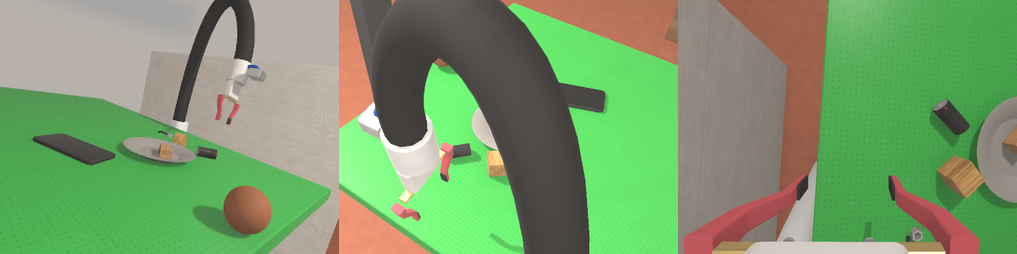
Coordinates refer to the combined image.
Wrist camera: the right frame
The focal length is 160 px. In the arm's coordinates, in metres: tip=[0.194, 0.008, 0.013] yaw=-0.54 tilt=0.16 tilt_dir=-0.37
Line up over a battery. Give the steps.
Battery: pixel (951, 117)
Where the gripper would land: (844, 157)
Gap right in the picture ≈ 0.148 m
Gap up in the picture ≈ 0.059 m
Picture right, in the arm's axes = (cos(yaw), sin(yaw)) = (cos(-0.54), sin(-0.54)) = (0.858, -0.514)
Picture up, in the arm's axes = (-sin(yaw), cos(yaw)) = (0.514, 0.858)
Move = gap right * picture right + gap up * picture up = 0.148 * (0.858, -0.514) + 0.059 * (0.514, 0.858) = (0.157, -0.025) m
Target = tip + move = (0.194, 0.008) + (0.157, -0.025) = (0.351, -0.017) m
Distance to move = sqrt(0.157^2 + (-0.025)^2) = 0.159 m
Lined up to begin with (within 0.02 m)? 0.159 >= 0.02, so no
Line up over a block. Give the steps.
Block: pixel (961, 175)
Where the gripper would land: (844, 157)
Gap right in the picture ≈ 0.155 m
Gap up in the picture ≈ -0.020 m
Picture right, in the arm's axes = (cos(yaw), sin(yaw)) = (cos(-0.54), sin(-0.54)) = (0.858, -0.514)
Picture up, in the arm's axes = (-sin(yaw), cos(yaw)) = (0.514, 0.858)
Move = gap right * picture right + gap up * picture up = 0.155 * (0.858, -0.514) + (-0.020) * (0.514, 0.858) = (0.123, -0.097) m
Target = tip + move = (0.194, 0.008) + (0.123, -0.097) = (0.317, -0.089) m
Distance to move = sqrt(0.123^2 + (-0.097)^2) = 0.157 m
Lined up to begin with (within 0.02 m)? 0.157 >= 0.02, so no
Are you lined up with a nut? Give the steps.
Nut: pixel (918, 235)
Where the gripper would land: (844, 157)
Gap right in the picture ≈ 0.111 m
Gap up in the picture ≈ -0.121 m
Picture right, in the arm's axes = (cos(yaw), sin(yaw)) = (cos(-0.54), sin(-0.54)) = (0.858, -0.514)
Picture up, in the arm's axes = (-sin(yaw), cos(yaw)) = (0.514, 0.858)
Move = gap right * picture right + gap up * picture up = 0.111 * (0.858, -0.514) + (-0.121) * (0.514, 0.858) = (0.033, -0.161) m
Target = tip + move = (0.194, 0.008) + (0.033, -0.161) = (0.227, -0.153) m
Distance to move = sqrt(0.033^2 + (-0.161)^2) = 0.164 m
Lined up (within 0.02 m)? 0.164 >= 0.02, so no
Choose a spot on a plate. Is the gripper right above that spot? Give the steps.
Plate: pixel (1013, 168)
Where the gripper would land: (844, 157)
Gap right in the picture ≈ 0.279 m
Gap up in the picture ≈ -0.026 m
Picture right, in the arm's axes = (cos(yaw), sin(yaw)) = (cos(-0.54), sin(-0.54)) = (0.858, -0.514)
Picture up, in the arm's axes = (-sin(yaw), cos(yaw)) = (0.514, 0.858)
Move = gap right * picture right + gap up * picture up = 0.279 * (0.858, -0.514) + (-0.026) * (0.514, 0.858) = (0.226, -0.166) m
Target = tip + move = (0.194, 0.008) + (0.226, -0.166) = (0.420, -0.158) m
Distance to move = sqrt(0.226^2 + (-0.166)^2) = 0.280 m
Lined up (within 0.02 m)? 0.280 >= 0.02, so no
